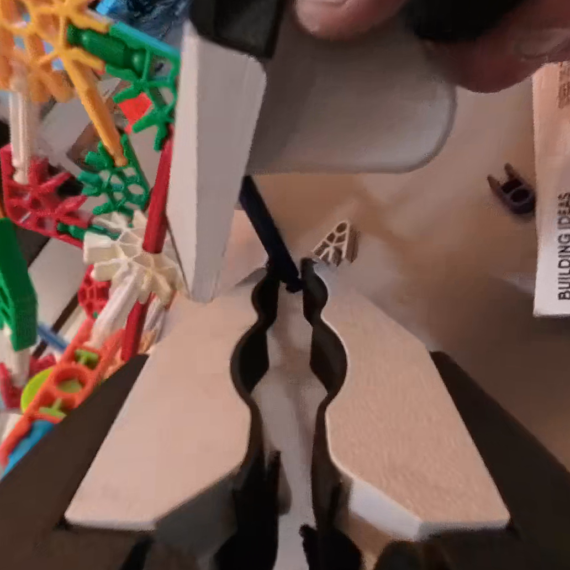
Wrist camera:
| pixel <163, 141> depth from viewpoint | 115 mm |
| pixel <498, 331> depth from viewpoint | 156 mm |
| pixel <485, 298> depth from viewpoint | 166 mm |
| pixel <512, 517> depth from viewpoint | 61 mm |
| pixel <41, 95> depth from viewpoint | 102 mm |
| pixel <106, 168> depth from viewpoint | 121 mm |
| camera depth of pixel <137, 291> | 122 mm |
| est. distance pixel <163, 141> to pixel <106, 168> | 19 mm |
